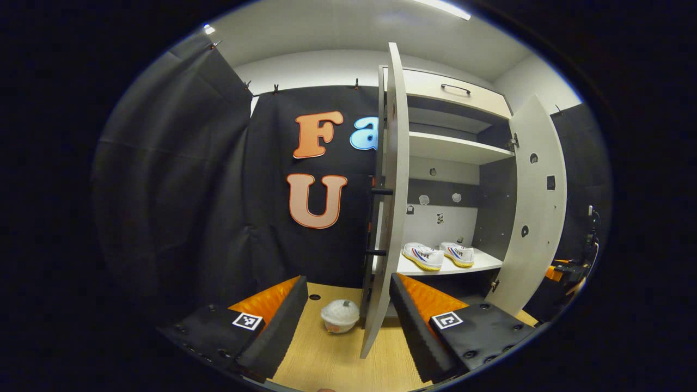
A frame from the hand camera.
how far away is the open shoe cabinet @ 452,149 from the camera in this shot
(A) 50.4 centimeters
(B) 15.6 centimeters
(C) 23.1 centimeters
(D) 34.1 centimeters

(A) 50.4 centimeters

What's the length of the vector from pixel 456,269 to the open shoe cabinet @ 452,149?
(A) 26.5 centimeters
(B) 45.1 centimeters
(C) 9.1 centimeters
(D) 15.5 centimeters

(B) 45.1 centimeters

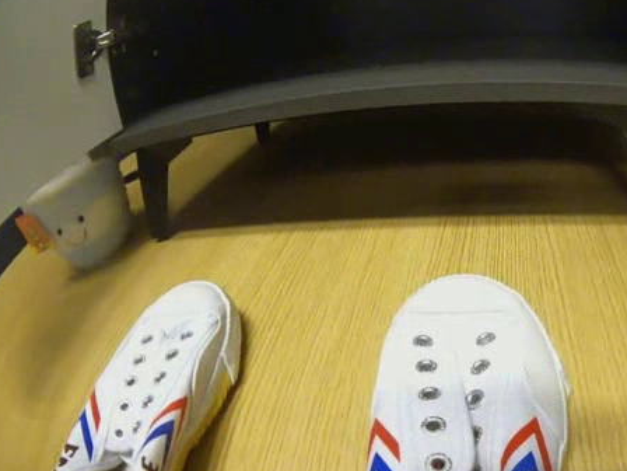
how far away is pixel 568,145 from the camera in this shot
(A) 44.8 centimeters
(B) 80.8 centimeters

(A) 44.8 centimeters

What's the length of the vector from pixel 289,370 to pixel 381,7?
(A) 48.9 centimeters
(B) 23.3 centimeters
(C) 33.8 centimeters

(A) 48.9 centimeters

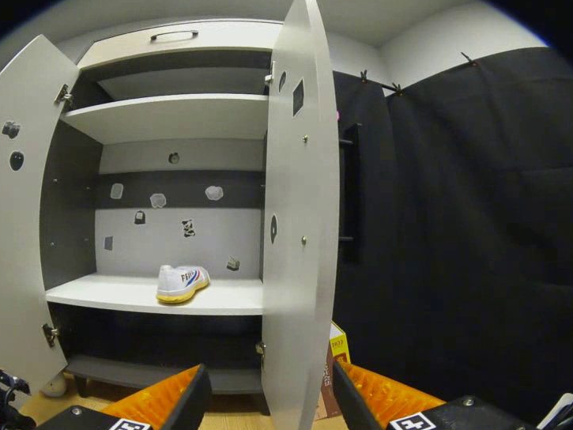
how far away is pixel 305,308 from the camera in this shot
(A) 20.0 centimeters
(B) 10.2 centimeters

(A) 20.0 centimeters

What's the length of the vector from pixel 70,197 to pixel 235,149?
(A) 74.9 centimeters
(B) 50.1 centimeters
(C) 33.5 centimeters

(B) 50.1 centimeters

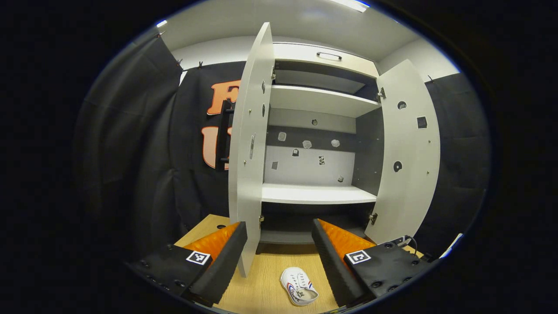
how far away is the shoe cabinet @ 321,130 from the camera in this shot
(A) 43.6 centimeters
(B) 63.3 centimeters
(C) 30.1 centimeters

(B) 63.3 centimeters

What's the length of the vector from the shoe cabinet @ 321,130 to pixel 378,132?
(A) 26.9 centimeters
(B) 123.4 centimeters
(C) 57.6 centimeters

(A) 26.9 centimeters

